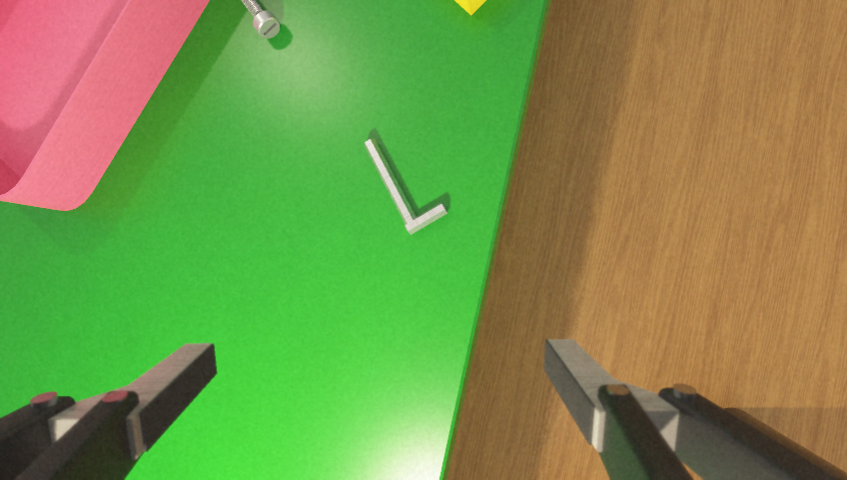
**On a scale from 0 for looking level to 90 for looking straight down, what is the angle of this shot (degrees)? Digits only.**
74

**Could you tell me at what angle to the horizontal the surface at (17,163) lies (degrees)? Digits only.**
0

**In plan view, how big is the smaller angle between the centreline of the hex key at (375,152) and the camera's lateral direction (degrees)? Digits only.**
62

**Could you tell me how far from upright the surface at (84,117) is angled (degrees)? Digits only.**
0

